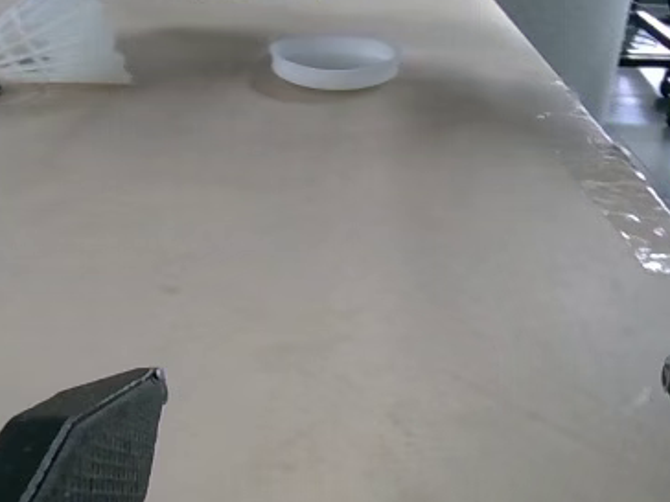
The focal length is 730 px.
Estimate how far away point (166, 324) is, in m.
0.19
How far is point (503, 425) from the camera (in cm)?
16.3
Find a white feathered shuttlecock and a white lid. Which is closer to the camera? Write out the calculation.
White feathered shuttlecock: pixel (56, 37), depth: about 32.3 cm
White lid: pixel (313, 61), depth: about 37.6 cm
Comparison: 32.3 < 37.6
Closer: white feathered shuttlecock
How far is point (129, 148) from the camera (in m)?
0.28
